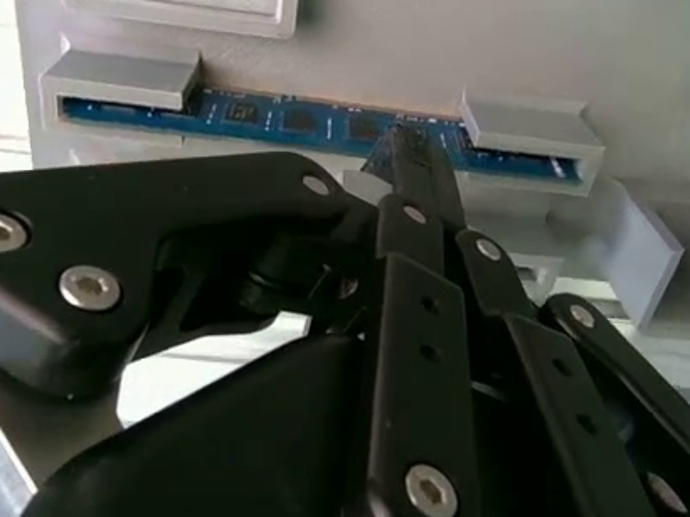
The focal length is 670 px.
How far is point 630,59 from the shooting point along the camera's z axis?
0.605ft

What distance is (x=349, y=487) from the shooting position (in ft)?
0.228

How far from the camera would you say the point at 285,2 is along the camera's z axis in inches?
6.37

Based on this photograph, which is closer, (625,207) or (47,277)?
(47,277)

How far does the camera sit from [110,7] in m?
0.163

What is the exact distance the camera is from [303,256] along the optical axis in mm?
114

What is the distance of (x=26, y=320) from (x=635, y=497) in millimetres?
72

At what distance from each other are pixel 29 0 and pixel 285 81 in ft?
0.231

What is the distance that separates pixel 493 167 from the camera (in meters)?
0.175

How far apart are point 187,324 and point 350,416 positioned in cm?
3.9

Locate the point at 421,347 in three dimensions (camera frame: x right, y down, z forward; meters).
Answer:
(0.010, 0.012, 0.088)

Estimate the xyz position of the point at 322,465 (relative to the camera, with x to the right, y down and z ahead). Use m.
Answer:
(-0.002, 0.022, 0.074)

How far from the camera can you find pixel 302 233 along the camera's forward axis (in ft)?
0.371

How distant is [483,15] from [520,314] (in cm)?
9.7

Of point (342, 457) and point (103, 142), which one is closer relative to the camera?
point (342, 457)

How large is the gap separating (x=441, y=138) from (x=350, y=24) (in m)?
0.040

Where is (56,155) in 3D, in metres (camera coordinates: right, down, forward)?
(-0.086, -0.031, 0.199)

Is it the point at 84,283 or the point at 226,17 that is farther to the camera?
the point at 226,17

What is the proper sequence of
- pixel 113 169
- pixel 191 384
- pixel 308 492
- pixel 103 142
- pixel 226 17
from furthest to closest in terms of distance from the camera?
pixel 191 384 → pixel 103 142 → pixel 226 17 → pixel 113 169 → pixel 308 492

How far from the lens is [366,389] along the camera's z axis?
0.263 feet

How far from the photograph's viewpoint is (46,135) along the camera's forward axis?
0.640 ft

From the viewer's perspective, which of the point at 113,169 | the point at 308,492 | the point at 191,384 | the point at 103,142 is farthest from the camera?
the point at 191,384

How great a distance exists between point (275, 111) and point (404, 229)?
0.075 meters
